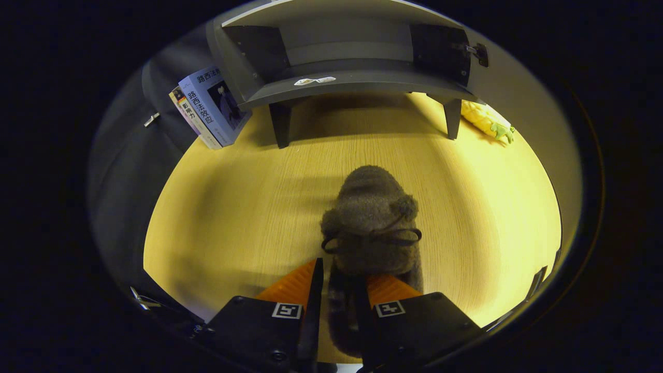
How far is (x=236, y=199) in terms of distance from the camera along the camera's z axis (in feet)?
0.76

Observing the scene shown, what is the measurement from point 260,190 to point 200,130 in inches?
10.15

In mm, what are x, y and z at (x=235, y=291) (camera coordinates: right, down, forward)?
(-130, 147, 155)

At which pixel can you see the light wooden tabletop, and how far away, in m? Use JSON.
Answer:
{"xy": [248, 207], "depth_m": 0.219}

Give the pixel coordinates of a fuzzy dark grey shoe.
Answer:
(372, 223)

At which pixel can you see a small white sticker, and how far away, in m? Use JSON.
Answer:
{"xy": [309, 81], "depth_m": 0.184}

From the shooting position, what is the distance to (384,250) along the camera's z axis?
0.363ft

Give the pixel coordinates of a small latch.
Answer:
(479,52)

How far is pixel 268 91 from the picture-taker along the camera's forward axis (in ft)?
0.60

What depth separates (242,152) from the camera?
29.1 centimetres

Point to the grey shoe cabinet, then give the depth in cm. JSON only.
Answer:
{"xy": [342, 77], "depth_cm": 17.7}

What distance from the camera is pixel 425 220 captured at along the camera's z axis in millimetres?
178

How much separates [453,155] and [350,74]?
215 mm

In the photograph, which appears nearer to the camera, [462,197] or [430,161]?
[462,197]

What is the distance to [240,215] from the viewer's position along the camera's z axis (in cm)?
21.4

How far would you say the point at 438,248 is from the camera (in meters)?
0.16

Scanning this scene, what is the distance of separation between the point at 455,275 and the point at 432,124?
298 millimetres

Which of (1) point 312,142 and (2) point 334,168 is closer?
(2) point 334,168

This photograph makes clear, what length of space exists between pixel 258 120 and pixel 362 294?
43.9 centimetres

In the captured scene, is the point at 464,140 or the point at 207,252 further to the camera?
the point at 464,140

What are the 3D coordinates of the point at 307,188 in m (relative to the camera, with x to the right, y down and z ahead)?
(-0.038, -0.008, 0.223)

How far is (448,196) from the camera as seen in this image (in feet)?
0.62
